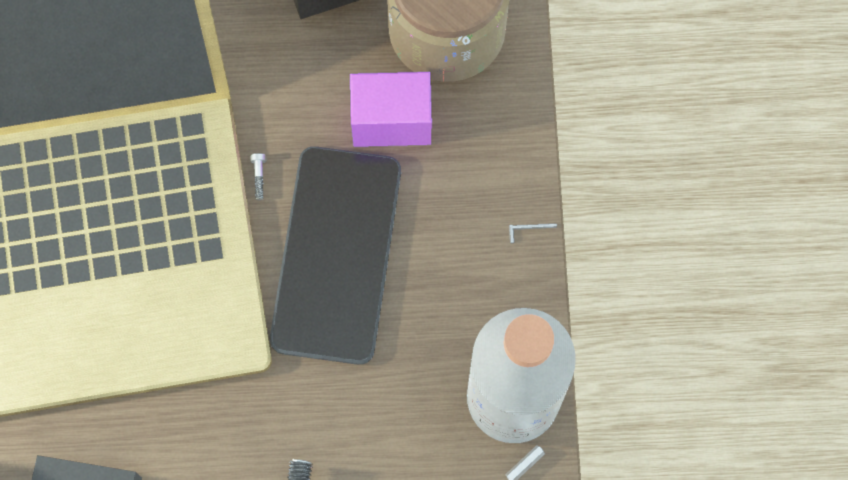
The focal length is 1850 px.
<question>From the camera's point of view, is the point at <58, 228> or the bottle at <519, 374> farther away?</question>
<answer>the point at <58, 228></answer>
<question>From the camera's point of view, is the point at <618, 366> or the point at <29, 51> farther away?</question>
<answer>the point at <618, 366></answer>
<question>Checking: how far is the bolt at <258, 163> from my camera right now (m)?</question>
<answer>about 1.3 metres</answer>
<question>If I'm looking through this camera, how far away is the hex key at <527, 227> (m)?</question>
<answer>about 1.3 metres</answer>
